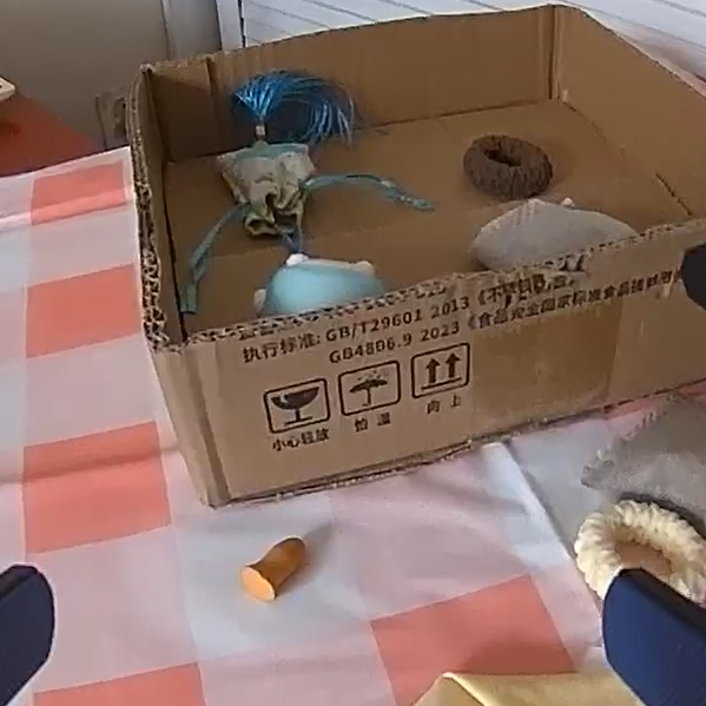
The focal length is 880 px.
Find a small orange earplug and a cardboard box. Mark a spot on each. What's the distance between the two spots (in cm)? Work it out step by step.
Small orange earplug: pixel (269, 574), depth ≈ 27.7 cm
Cardboard box: pixel (466, 356), depth ≈ 28.7 cm
Difference across the image ≈ 9.5 cm
Depth difference = 28.7 − 27.7 = 1.0 cm
Distance = √(difference across the image² + depth difference²) = √(9.5² + 1.0²) = 9.6 cm
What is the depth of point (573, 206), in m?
0.405
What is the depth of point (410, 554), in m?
0.291
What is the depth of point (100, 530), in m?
0.306
